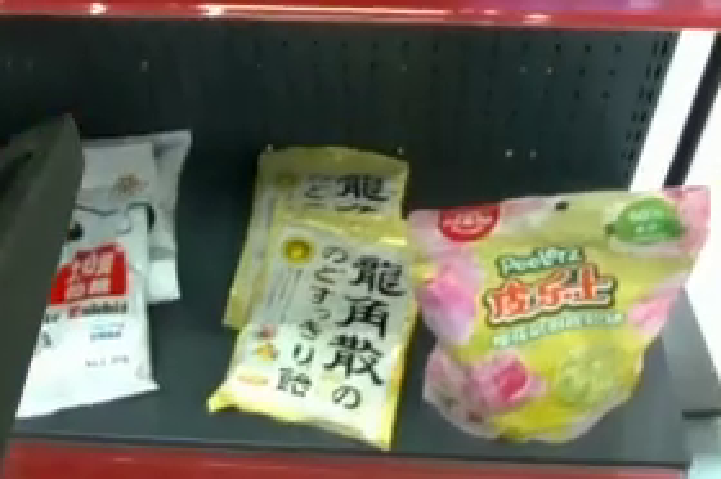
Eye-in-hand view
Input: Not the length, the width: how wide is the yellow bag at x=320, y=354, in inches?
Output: 4.8in
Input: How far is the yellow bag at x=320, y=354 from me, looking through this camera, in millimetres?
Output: 618mm
